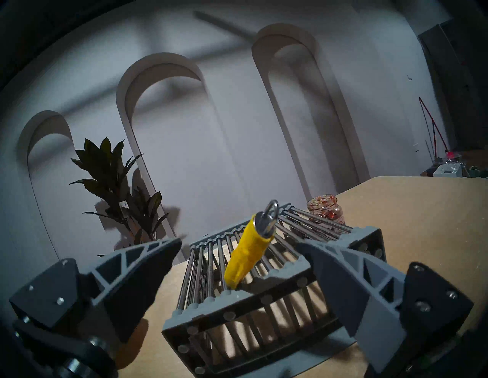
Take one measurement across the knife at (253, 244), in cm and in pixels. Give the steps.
Physical span ≈ 1.8 cm
Opposite edges: (240, 237), (265, 252)
Span in pixels = √((265 - 240)² + (252 - 237)²) = 29 px
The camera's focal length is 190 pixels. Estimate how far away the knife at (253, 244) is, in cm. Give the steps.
Depth = focal length × physical span / span in pixels = 190 × 1.8 / 29 = 11.8 cm
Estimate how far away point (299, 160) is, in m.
1.891
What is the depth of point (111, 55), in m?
1.395
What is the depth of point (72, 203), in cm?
155.3
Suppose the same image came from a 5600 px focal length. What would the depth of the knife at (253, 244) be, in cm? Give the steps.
Depth = focal length × physical span / span in pixels = 5600 × 1.8 / 29 = 347.6 cm
